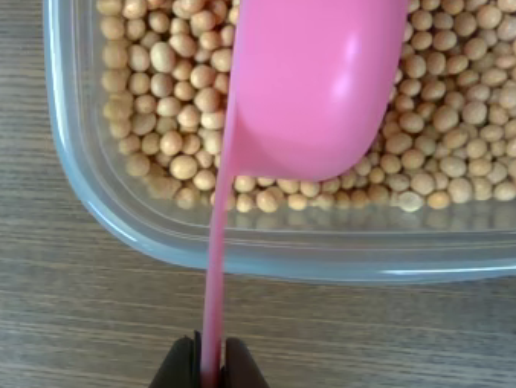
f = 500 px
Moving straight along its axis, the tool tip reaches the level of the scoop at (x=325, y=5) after 3.8 cm.
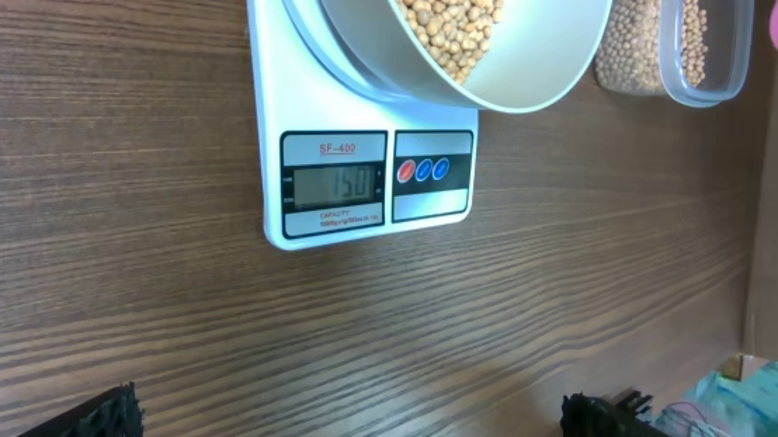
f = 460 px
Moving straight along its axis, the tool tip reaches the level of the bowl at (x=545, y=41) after 19.7 cm.
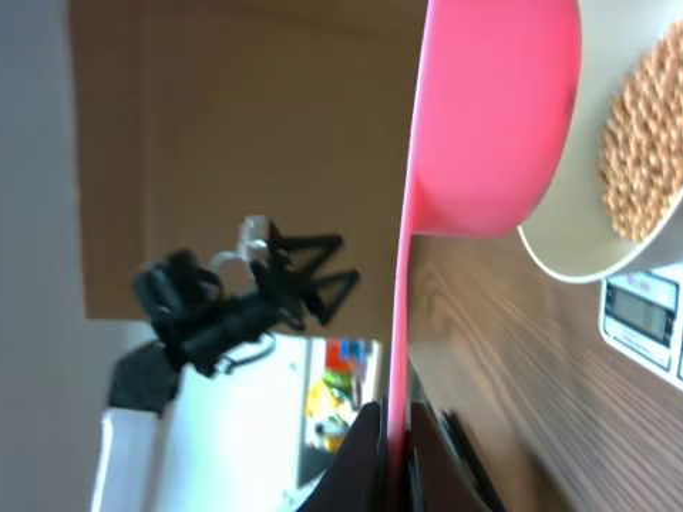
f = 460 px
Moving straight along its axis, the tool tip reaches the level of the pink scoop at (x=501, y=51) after 4.6 cm.
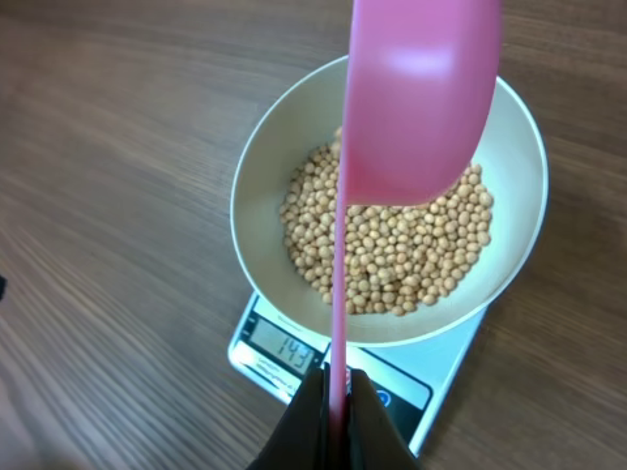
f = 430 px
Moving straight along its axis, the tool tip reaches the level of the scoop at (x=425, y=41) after 2.5 cm.
